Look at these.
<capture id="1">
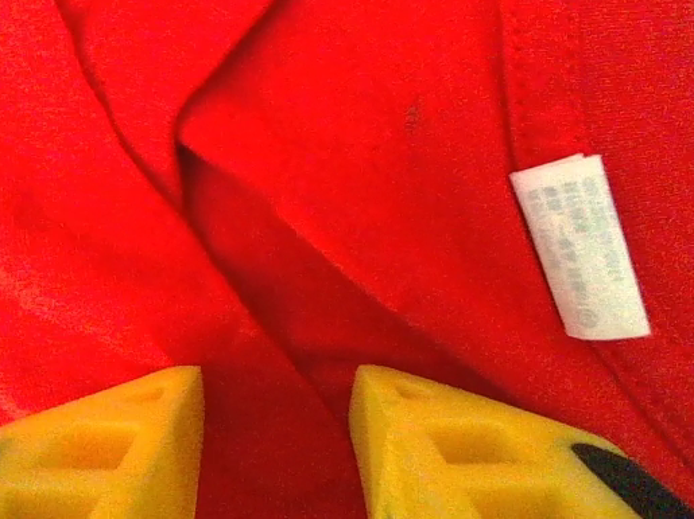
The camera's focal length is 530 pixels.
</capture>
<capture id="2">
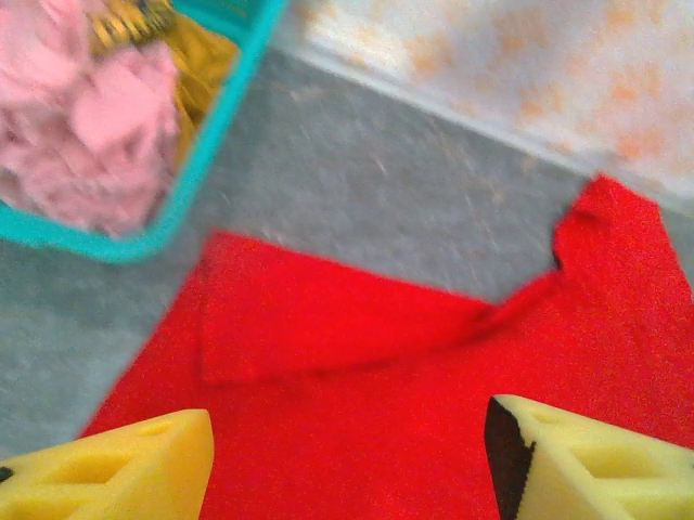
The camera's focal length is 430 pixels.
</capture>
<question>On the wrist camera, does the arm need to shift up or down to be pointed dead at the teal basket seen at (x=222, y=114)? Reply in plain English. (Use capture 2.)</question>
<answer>Seen from the hand camera, aiming at the teal basket seen at (x=222, y=114) calls for a shift up.</answer>
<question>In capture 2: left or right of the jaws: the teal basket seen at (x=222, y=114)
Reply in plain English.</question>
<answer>The lateral correction needed for the teal basket seen at (x=222, y=114) is to the left.</answer>
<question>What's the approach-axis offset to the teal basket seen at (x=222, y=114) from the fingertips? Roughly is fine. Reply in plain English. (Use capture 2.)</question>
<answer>Along where the gripper points, the separation between its tips and the teal basket seen at (x=222, y=114) is 9 inches.</answer>
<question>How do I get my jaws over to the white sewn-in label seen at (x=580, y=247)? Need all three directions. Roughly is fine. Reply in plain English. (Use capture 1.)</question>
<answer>Reaching the white sewn-in label seen at (x=580, y=247) means the fingers travel 2 inches right, 1 inch up and 0 inches back.</answer>
